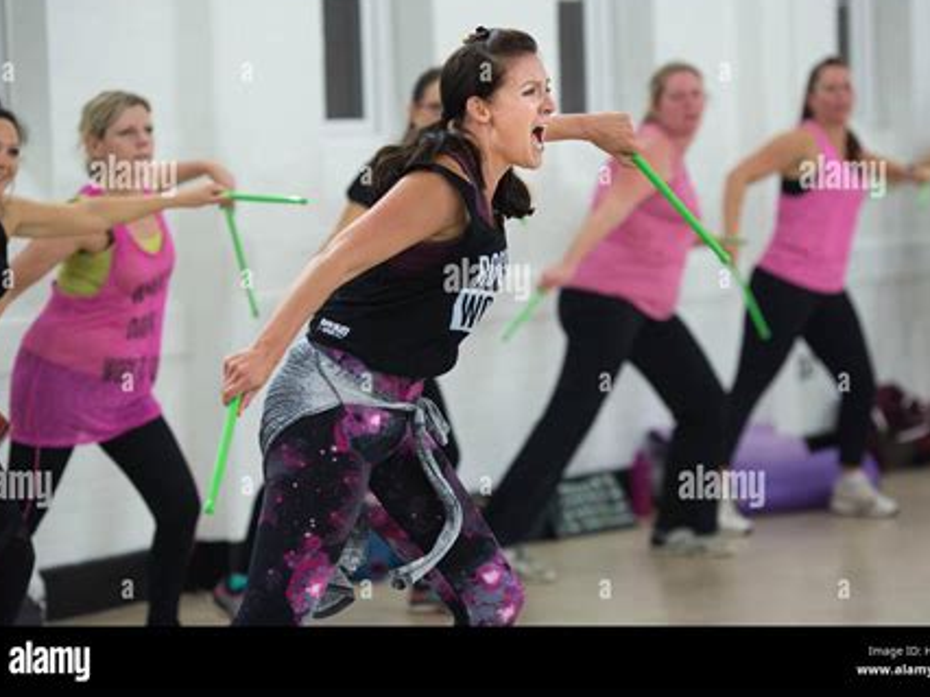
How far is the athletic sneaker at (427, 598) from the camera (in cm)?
834.6
